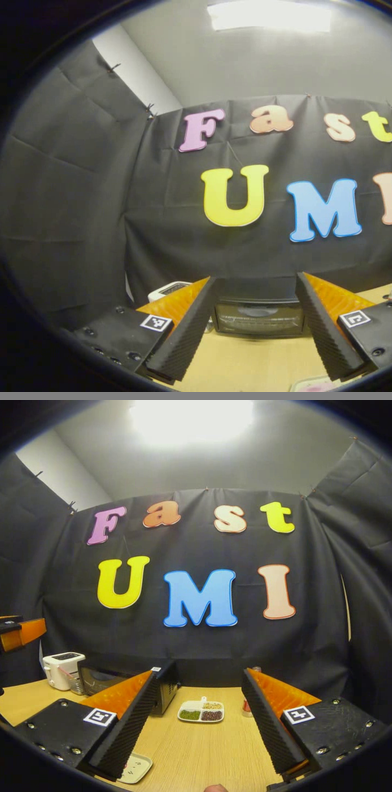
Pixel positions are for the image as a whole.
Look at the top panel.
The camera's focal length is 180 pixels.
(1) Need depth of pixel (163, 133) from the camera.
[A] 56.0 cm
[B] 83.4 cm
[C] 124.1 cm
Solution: C
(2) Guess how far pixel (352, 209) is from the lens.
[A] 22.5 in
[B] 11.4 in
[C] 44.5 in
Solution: A
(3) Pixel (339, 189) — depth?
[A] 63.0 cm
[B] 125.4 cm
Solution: A
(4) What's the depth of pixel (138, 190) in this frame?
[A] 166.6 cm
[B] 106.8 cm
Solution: B
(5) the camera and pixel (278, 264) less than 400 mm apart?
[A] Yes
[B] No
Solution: B
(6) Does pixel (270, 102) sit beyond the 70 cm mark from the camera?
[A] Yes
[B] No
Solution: A
